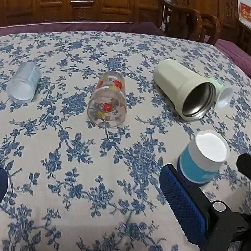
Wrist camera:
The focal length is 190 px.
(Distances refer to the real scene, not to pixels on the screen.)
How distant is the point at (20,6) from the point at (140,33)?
0.872 metres
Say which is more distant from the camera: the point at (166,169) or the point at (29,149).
the point at (29,149)
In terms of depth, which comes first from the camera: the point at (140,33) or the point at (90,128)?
the point at (90,128)
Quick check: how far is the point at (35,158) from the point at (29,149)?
0.022 metres
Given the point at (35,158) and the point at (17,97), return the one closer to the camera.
the point at (35,158)
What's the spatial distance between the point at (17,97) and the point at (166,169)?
0.337 metres
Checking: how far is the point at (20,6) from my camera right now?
1.002 metres
